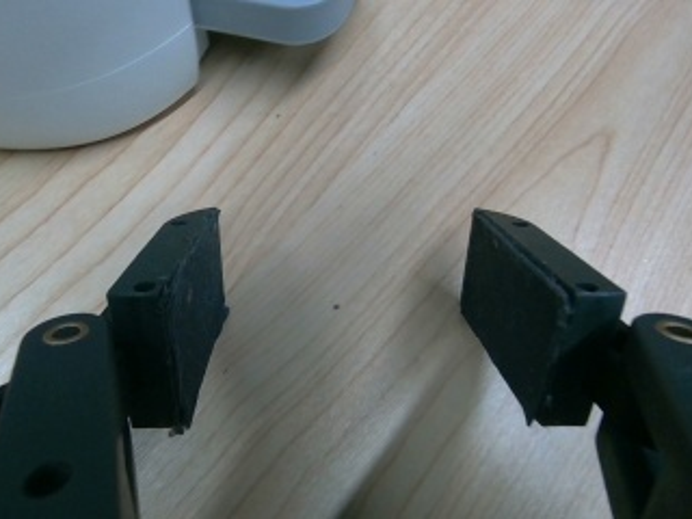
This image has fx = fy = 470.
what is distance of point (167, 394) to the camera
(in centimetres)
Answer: Looks like 7.0 centimetres.
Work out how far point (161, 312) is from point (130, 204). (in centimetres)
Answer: Roughly 6.2 centimetres.
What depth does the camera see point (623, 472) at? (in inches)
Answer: It's about 2.5 inches away.
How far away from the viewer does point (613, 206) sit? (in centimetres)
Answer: It's 12.6 centimetres away.
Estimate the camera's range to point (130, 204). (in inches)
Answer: Approximately 4.6 inches.
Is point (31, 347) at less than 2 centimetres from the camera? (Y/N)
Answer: N
